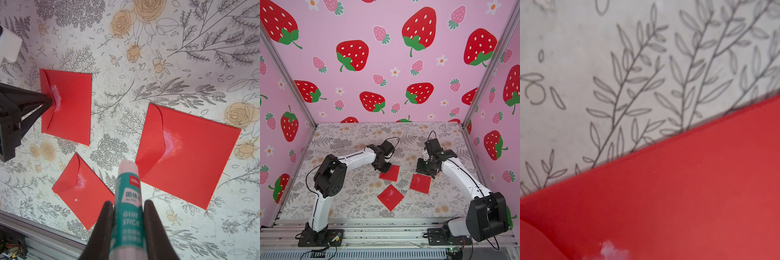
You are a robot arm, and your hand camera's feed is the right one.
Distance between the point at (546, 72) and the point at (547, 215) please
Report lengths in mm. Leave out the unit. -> 40
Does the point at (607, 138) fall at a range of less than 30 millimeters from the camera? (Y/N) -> N
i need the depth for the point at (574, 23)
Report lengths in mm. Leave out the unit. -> 73
